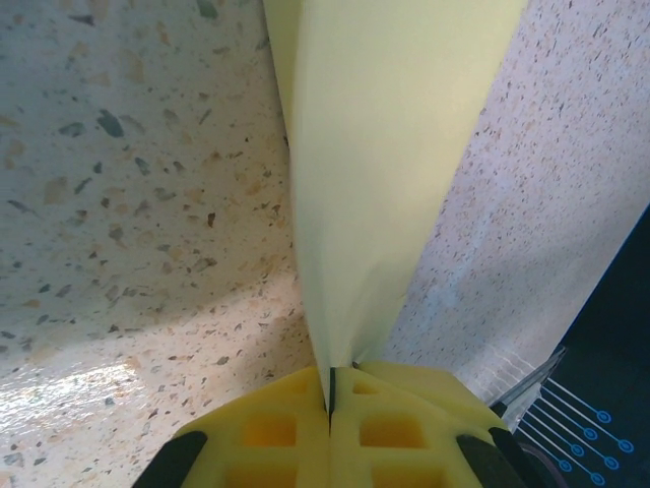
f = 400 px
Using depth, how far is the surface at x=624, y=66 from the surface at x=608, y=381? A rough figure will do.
52 cm
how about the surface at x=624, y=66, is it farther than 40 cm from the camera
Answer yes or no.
No
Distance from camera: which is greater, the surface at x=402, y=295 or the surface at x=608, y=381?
The surface at x=608, y=381
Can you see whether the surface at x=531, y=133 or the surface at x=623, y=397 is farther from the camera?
The surface at x=623, y=397
